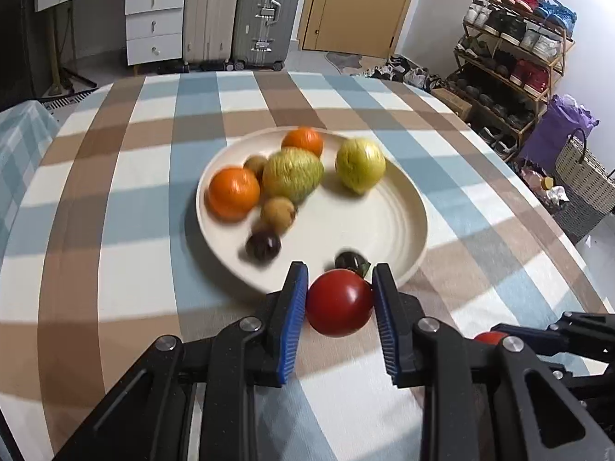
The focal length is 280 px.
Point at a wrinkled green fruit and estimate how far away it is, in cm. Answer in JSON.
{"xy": [291, 173], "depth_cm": 22.0}
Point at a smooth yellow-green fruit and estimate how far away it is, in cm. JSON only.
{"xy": [360, 161], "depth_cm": 25.0}
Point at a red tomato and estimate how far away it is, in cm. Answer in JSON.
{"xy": [340, 298], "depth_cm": 11.1}
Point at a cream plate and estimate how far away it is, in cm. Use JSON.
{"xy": [386, 225], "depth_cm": 25.7}
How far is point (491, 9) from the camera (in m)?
1.21
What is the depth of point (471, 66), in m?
1.63
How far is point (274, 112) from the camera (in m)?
0.36
